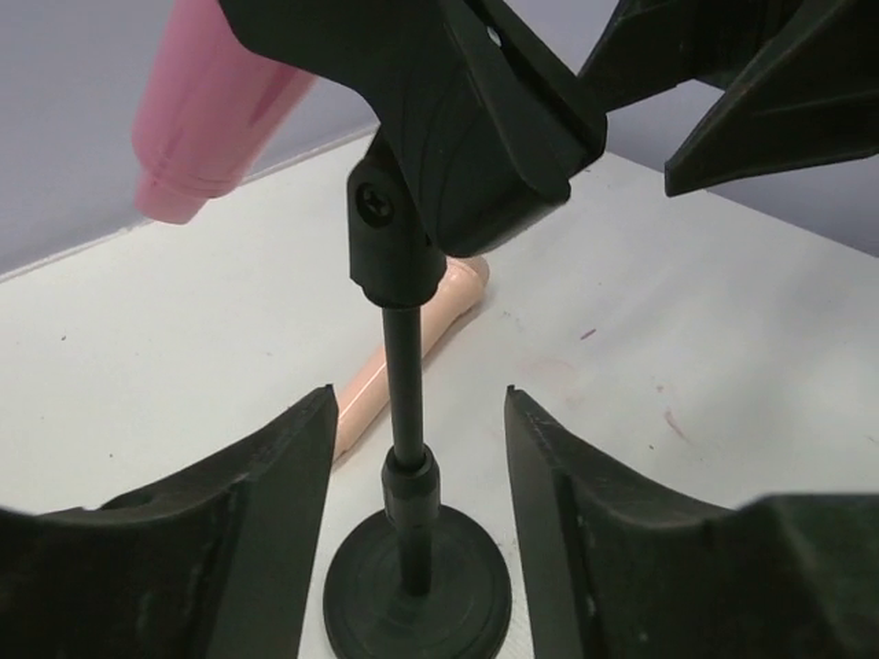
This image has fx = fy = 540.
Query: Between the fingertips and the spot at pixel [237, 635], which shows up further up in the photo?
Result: the fingertips
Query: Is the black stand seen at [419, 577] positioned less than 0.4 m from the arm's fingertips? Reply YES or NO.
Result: YES
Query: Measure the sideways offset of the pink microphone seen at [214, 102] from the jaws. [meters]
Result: left 0.048 m
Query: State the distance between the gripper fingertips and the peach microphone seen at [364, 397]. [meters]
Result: 0.248 m
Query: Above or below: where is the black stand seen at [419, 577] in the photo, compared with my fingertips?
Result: below
